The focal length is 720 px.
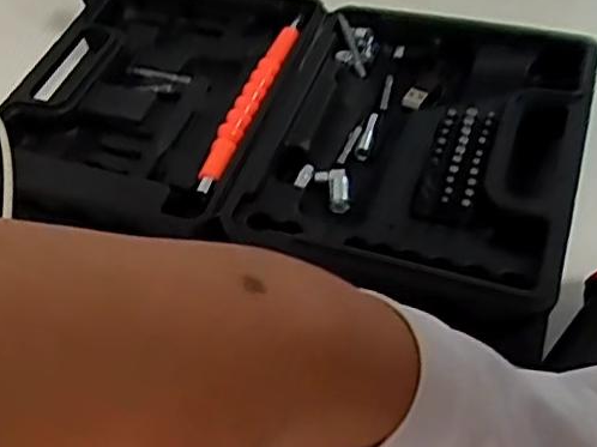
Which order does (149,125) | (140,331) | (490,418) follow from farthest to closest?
1. (149,125)
2. (490,418)
3. (140,331)

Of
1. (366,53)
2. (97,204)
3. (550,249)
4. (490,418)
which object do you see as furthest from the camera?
(366,53)

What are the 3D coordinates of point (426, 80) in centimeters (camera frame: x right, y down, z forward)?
(7.8, -8.8, 46.1)

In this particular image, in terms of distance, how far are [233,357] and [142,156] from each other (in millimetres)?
339

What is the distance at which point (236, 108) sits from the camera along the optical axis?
1.434ft

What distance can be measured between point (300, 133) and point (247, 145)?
0.107 feet

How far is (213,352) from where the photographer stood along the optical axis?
11.5 centimetres

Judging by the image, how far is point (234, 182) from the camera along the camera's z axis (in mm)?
393

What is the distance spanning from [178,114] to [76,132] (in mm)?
66

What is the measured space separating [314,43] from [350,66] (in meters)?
0.029

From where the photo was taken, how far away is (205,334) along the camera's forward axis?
0.115 meters

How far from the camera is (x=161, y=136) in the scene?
448mm

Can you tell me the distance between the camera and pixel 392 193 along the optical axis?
39.9 centimetres

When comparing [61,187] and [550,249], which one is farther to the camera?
[61,187]

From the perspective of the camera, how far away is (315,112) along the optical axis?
43.8 centimetres

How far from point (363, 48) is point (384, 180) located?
12.7 cm

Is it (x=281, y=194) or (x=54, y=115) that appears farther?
(x=54, y=115)

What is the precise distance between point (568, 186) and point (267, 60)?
0.632 ft

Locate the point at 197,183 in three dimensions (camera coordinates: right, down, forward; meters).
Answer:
(-0.058, -0.023, 0.412)

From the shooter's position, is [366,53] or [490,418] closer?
[490,418]

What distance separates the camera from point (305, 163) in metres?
0.422

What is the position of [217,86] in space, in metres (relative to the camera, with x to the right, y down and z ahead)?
(-0.055, -0.091, 0.483)

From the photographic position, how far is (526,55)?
0.472 metres
